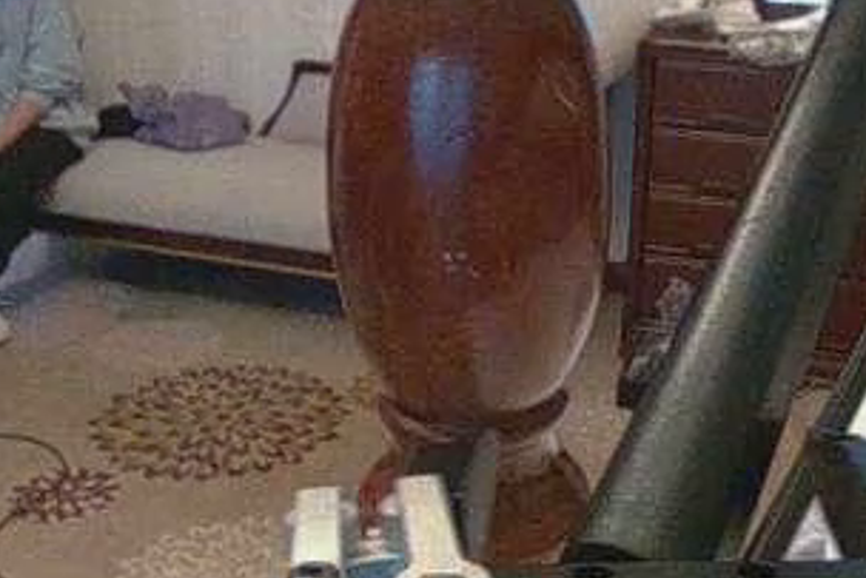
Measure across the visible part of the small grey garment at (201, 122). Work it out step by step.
Actual size ≈ 34.5 cm
Opposite edges: (133, 111), (248, 131)
Apparent size = √((248 - 133)² + (131 - 111)²) = 117 px
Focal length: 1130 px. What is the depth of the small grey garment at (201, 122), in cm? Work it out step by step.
Distance from the camera = focal length · actual size / apparent size = 1130 · 34.5 / 117 = 333.2 cm
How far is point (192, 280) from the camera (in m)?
3.44
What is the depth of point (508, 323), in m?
0.32
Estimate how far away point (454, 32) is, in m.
0.29
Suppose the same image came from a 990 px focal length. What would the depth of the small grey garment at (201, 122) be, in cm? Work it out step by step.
Distance from the camera = focal length · actual size / apparent size = 990 · 34.5 / 117 = 291.9 cm
